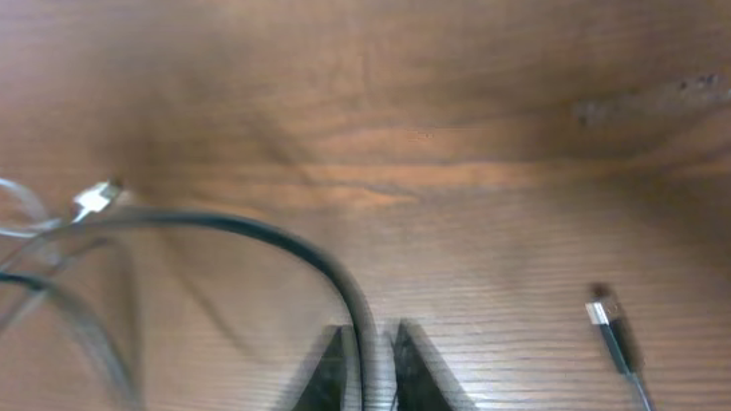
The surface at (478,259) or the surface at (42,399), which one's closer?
the surface at (478,259)
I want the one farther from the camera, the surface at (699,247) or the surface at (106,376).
the surface at (106,376)
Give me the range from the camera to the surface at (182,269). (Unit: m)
~0.313m
